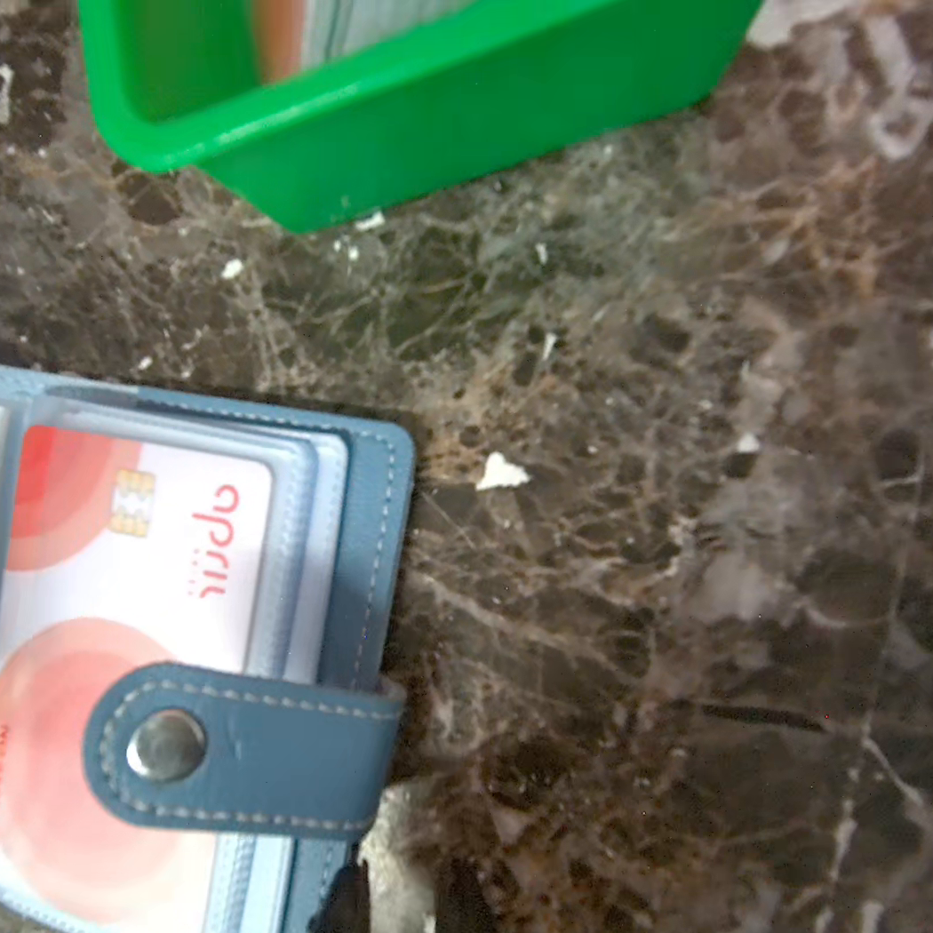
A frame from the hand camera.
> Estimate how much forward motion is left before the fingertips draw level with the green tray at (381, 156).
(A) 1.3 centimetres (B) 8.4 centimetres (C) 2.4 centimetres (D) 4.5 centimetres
(D)
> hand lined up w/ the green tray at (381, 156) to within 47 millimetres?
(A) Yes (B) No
(B)
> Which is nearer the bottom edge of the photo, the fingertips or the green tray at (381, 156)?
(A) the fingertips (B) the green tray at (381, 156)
(A)
